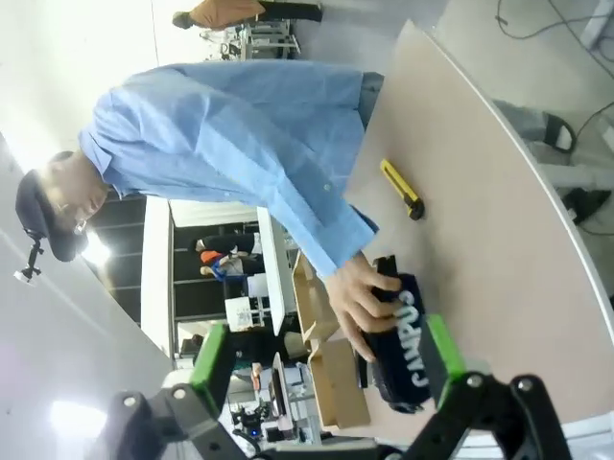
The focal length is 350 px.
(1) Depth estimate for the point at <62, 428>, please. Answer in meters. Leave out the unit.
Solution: 1.372
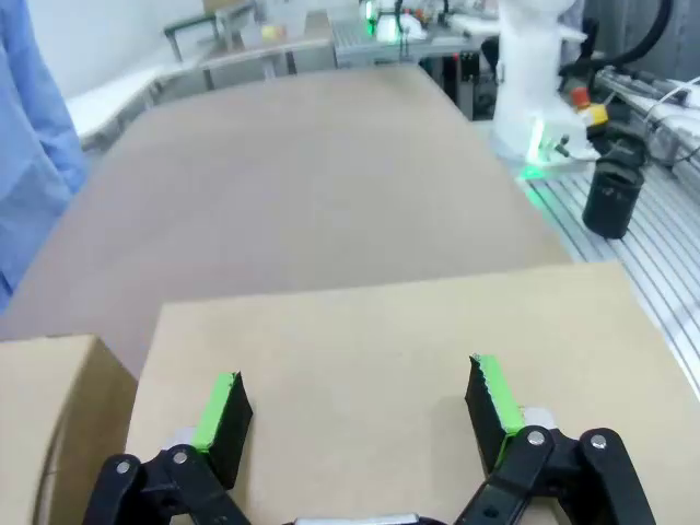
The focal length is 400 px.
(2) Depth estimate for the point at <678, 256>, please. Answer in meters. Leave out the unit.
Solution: 0.464
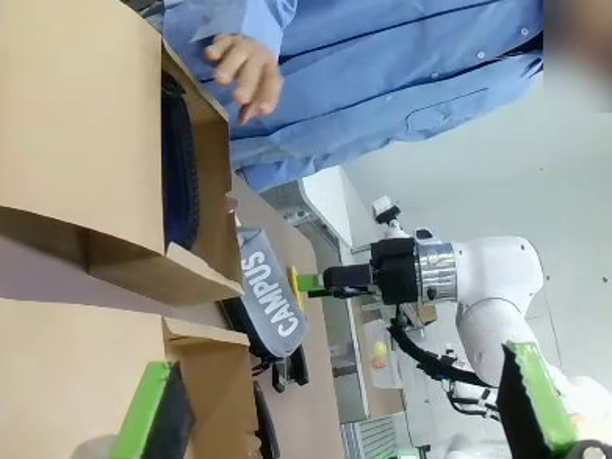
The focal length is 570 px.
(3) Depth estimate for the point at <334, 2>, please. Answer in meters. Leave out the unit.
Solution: 0.796
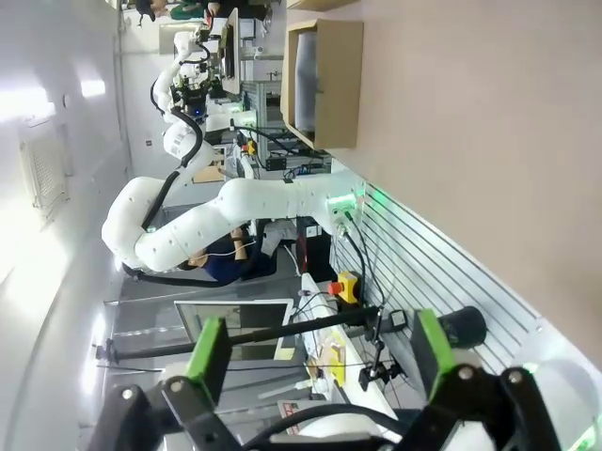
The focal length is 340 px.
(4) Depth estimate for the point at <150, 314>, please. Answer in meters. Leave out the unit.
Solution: 3.281
